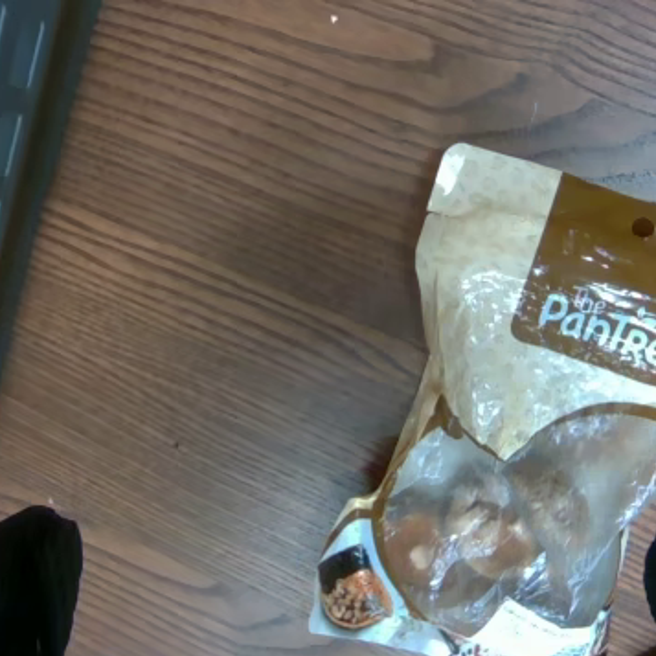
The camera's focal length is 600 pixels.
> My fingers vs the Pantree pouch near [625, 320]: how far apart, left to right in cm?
9.6 cm to the right
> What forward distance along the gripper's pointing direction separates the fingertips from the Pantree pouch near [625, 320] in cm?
12.2 cm
